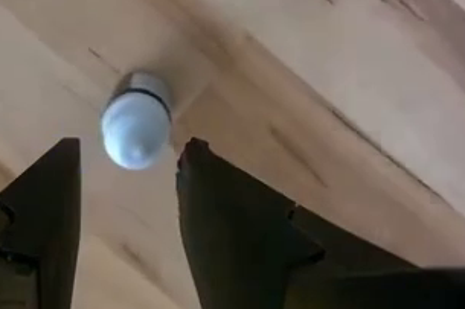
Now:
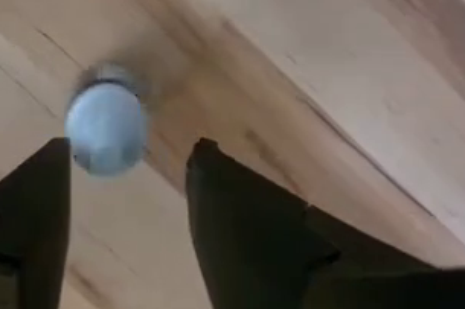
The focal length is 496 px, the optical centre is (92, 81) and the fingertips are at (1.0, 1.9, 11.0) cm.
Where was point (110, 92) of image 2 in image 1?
[137, 99]
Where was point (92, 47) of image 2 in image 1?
[130, 59]
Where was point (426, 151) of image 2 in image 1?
[433, 142]
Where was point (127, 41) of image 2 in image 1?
[160, 54]
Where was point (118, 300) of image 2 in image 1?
[160, 270]
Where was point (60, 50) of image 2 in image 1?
[105, 64]
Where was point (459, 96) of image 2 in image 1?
[463, 93]
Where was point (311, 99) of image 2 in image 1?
[325, 98]
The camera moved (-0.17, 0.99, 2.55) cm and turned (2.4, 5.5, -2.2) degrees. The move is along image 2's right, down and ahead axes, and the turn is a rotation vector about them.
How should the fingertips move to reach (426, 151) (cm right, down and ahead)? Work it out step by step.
Same point in image 1: (433, 142)
Lens distortion: small
Without the rotation = (433, 142) rotated by (-2.4, -5.5, 2.2) degrees = (366, 171)
Disparity in x = 366 - 426 = -60 px
Pixels from centre = 366 - 92 = 274 px
Depth = (focal length * move right - pixels from centre * move ahead) / disparity = (496 * (-0.17) - 274 * 2.55) / (-60) = (-84.32 - 698.7) / (-60) = -783.02 / (-60) = 13.1 cm
Right of the camera = (x - centre x) * depth / focal length = (426 - 92) * 13.1 / 496 = 8.8 cm
Down from the camera = (y - centre y) * depth / focal length = (151 - 81) * 13.1 / 496 = 1.8 cm
From the fingertips = (right, down, depth) - fingertips = (8.8, 1.8, 13.1) - (1.0, 1.9, 11.0) = (7.8, -0.1, 2.1) cm
Would the fingertips close on that exact spot? no
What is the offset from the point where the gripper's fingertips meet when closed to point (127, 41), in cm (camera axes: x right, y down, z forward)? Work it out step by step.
Same point in image 1: (160, 54)
Lens distortion: small
Without the rotation = (160, 54) rotated by (-2.4, -5.5, 2.2) degrees = (113, 77)
Disparity in y = 77 - 41 = 36 px
Pixels from centre = 77 - 81 = -4 px
Depth = (focal length * move down - pixels from centre * move ahead) / disparity = (496 * 0.99 - (-4) * 2.55) / 36 = (491.04 - (-10.2)) / 36 = 501.24 / 36 = 13.9 cm
Right of the camera = (x - centre x) * depth / focal length = (127 - 92) * 13.9 / 496 = 1.0 cm
Down from the camera = (y - centre y) * depth / focal length = (41 - 81) * 13.9 / 496 = -1.1 cm
From the fingertips = (right, down, depth) - fingertips = (1.0, -1.1, 13.9) - (1.0, 1.9, 11.0) = (0.0, -3.0, 2.9) cm
Would the fingertips close on that exact spot? no
